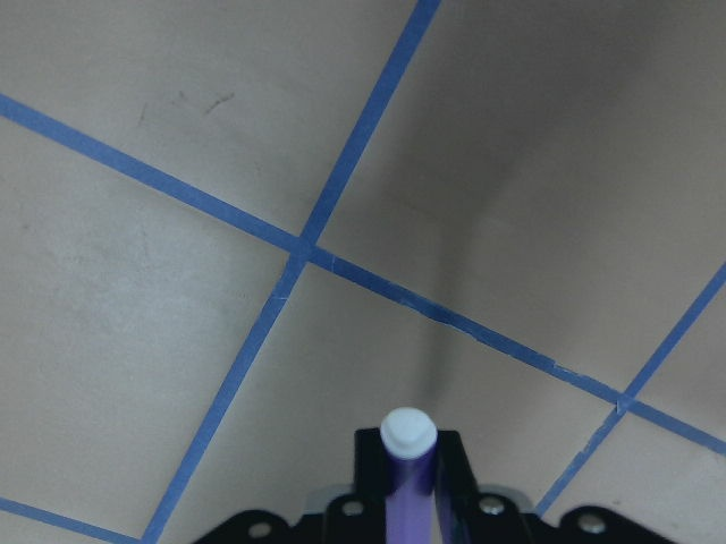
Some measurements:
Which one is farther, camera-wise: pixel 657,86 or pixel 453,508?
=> pixel 657,86
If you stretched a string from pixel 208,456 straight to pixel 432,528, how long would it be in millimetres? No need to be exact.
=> 264
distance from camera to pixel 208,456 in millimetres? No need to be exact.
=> 335
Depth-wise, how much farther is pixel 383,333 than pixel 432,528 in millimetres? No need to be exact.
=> 211
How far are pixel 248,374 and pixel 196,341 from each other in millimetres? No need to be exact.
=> 37
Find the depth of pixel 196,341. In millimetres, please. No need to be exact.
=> 306
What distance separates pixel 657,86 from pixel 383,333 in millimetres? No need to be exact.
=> 202
